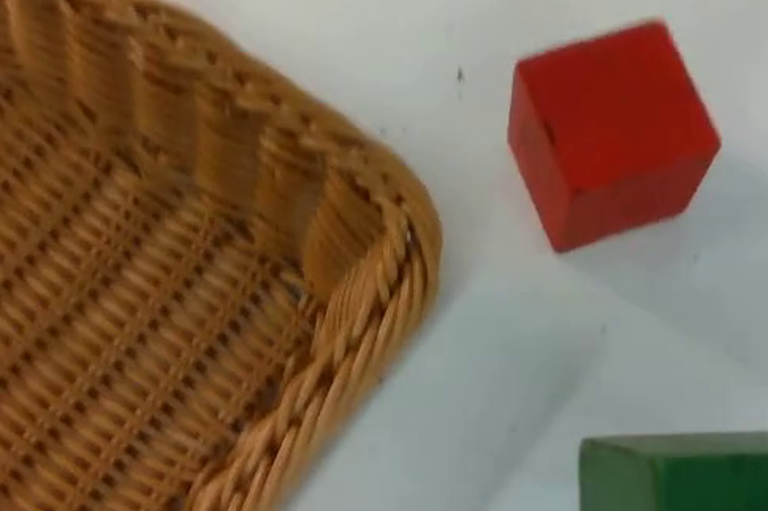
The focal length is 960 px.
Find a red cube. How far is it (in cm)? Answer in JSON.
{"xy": [612, 133], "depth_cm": 28.9}
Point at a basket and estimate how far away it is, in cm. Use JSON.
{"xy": [200, 260], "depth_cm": 31.6}
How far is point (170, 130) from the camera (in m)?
0.307
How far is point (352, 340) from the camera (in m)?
0.252
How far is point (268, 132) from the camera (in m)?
0.278
